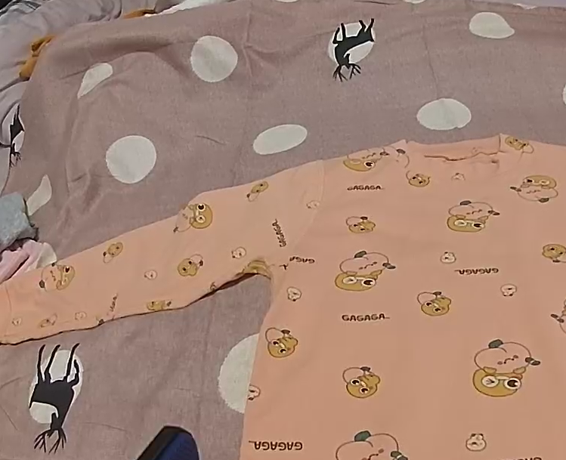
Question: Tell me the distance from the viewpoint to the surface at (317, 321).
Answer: About 345 millimeters

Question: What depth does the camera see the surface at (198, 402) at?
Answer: About 320 millimeters

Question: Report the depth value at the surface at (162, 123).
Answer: About 613 millimeters

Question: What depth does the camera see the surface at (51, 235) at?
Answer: About 530 millimeters

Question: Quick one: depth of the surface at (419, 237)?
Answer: About 391 millimeters

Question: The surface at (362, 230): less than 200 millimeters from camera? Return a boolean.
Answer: False

